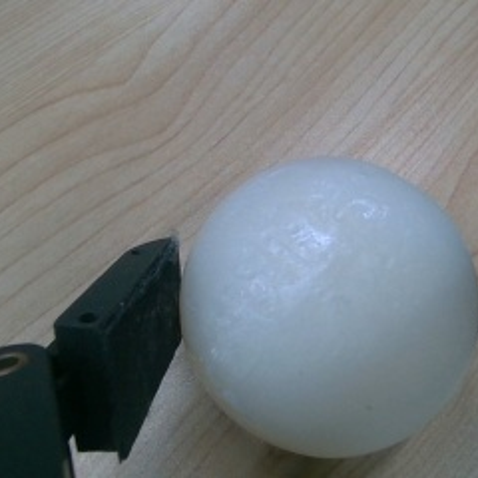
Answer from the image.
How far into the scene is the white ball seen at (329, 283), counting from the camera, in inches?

2.8 inches

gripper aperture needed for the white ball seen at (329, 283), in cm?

5.4 centimeters

